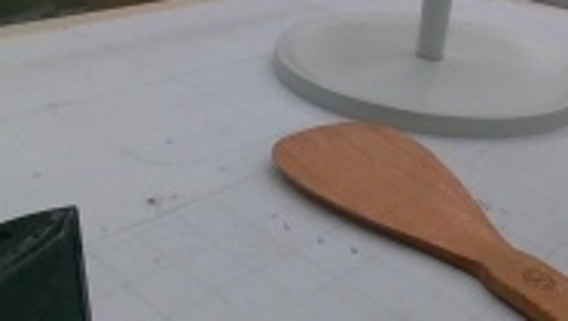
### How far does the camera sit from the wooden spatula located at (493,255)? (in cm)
25.3

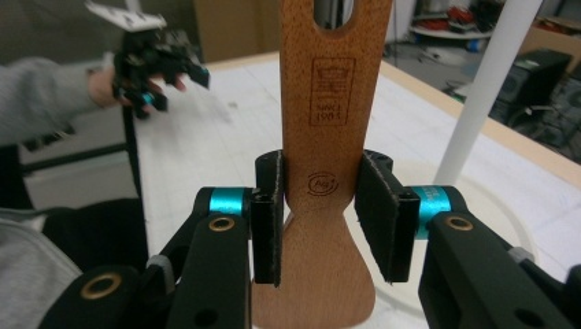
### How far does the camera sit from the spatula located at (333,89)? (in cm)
8.2

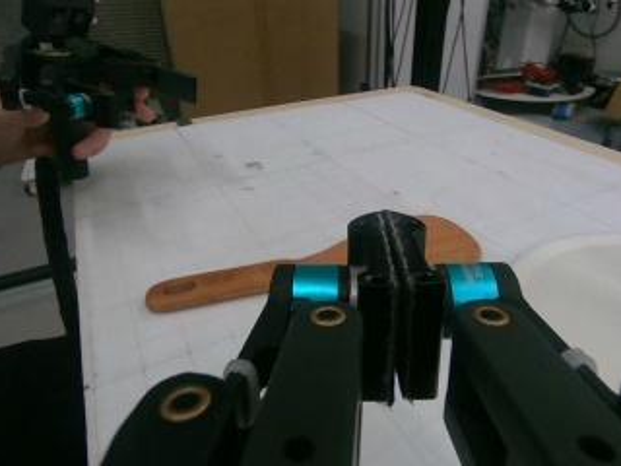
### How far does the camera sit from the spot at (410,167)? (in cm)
43.2

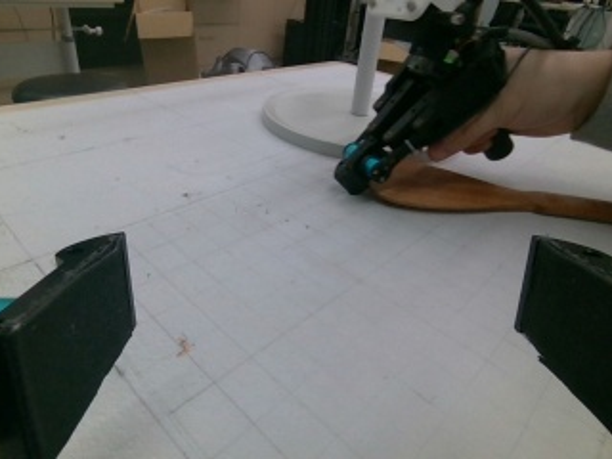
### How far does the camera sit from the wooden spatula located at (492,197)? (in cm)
33.1

